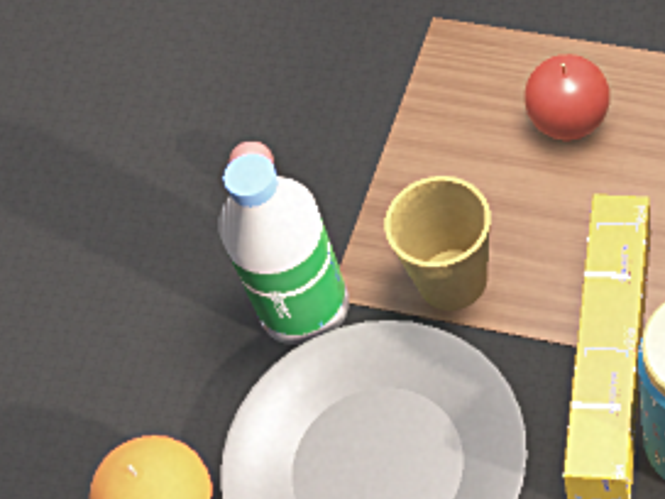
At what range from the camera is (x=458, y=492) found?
102.4 centimetres

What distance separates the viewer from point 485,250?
104.7 cm

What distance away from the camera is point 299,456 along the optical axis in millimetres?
1060

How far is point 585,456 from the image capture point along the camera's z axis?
969 mm

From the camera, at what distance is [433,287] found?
3.478 feet
